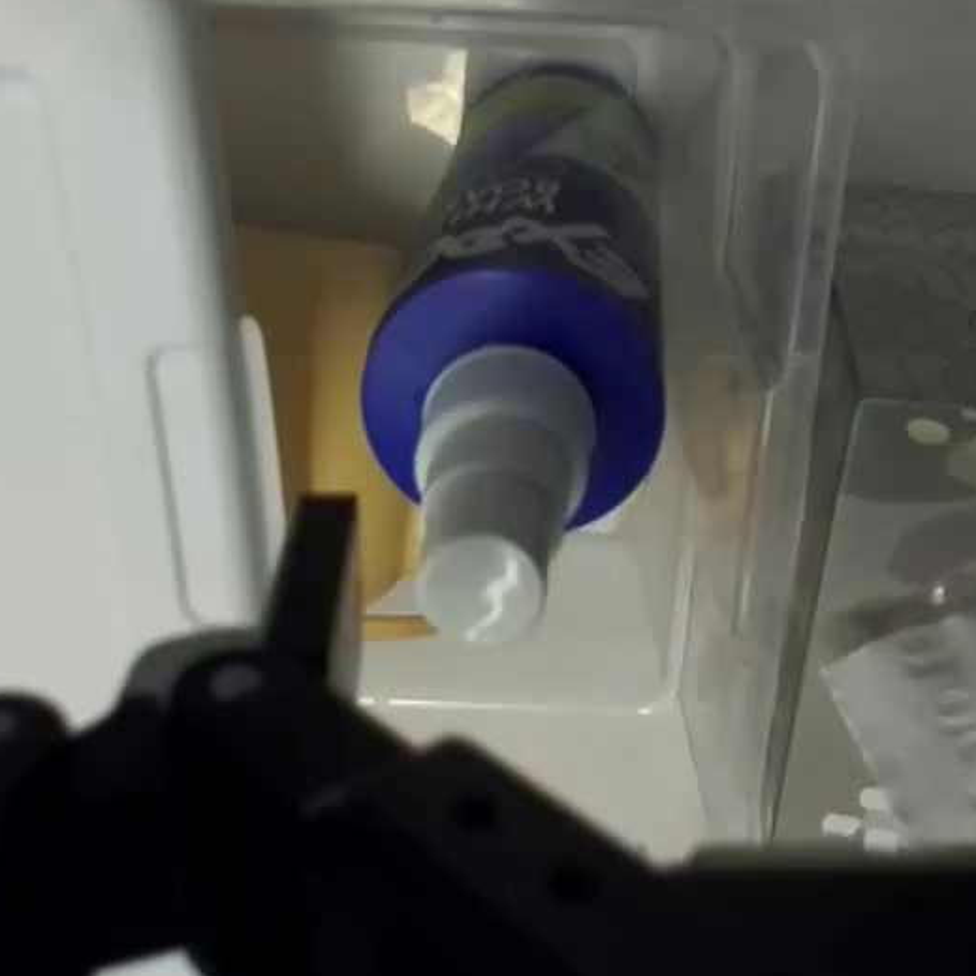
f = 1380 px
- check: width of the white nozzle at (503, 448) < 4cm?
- Yes
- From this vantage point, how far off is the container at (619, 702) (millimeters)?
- 422mm
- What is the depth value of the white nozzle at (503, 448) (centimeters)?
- 19.8cm
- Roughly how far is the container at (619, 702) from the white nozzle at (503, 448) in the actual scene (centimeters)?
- 24.4cm
